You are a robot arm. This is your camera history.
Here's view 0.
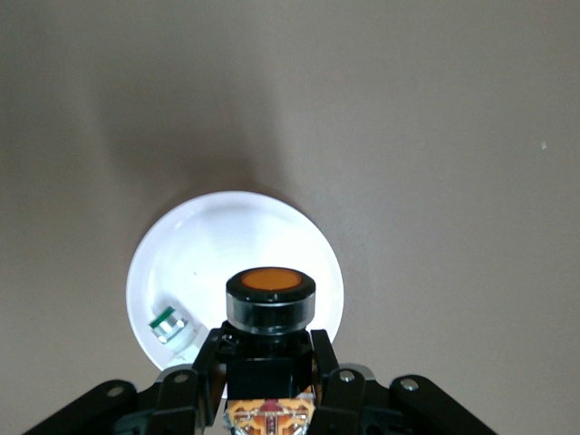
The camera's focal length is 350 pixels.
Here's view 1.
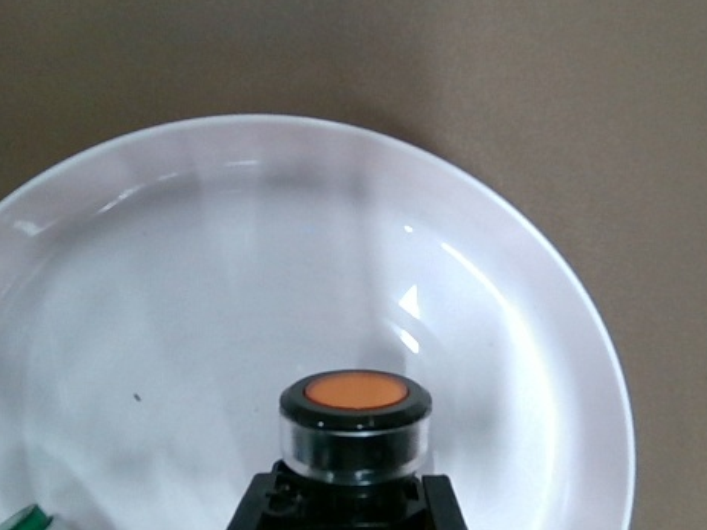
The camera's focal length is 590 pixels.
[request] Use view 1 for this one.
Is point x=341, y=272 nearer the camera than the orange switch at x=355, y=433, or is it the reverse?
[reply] the orange switch at x=355, y=433
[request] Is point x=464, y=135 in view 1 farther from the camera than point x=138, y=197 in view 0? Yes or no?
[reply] no
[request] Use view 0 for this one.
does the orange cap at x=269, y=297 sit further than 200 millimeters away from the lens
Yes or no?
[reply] no
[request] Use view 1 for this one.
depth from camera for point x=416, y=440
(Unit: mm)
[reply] 127 millimeters
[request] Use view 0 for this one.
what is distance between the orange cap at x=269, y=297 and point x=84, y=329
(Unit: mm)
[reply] 272 millimeters
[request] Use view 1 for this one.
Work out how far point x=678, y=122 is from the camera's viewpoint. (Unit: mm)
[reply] 153 millimeters
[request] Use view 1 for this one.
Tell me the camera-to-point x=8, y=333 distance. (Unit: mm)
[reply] 149 millimeters
